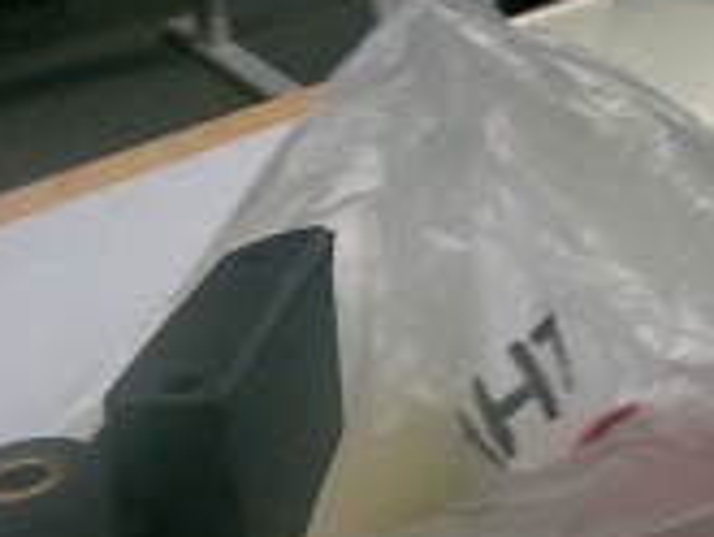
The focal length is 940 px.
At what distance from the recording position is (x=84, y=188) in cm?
51.8

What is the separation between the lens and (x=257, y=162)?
0.52 m

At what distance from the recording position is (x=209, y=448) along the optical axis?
0.08 metres

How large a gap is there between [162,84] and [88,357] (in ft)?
5.46

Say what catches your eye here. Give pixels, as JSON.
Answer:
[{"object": "bag", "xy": [590, 456]}]

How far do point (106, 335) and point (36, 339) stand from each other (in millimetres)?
26

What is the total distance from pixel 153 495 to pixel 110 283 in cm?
37.4

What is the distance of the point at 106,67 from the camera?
6.725 feet

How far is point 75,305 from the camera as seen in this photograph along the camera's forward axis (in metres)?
0.43

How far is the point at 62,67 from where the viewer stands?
2.06 meters

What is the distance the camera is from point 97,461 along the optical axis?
0.250 feet

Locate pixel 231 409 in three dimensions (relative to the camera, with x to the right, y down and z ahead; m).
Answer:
(-0.010, 0.011, 0.078)

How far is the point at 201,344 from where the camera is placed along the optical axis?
0.09 meters

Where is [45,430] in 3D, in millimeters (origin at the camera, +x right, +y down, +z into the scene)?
(-116, 63, 381)
